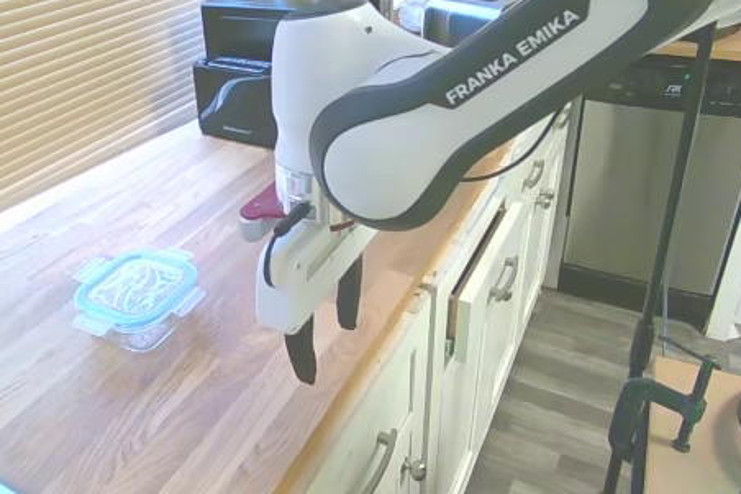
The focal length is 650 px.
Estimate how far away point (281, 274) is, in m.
0.519
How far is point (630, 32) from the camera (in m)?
0.337
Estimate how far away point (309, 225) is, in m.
0.553
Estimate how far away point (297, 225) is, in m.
0.542
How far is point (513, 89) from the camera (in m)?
0.365
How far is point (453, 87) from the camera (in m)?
0.375
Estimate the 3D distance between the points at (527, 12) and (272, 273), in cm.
27.6
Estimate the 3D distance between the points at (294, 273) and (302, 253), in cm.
1.8
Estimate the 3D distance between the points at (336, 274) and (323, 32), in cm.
23.2
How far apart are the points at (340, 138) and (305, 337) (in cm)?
24.5
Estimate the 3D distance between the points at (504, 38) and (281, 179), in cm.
24.7
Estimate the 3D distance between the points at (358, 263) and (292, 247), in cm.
15.8
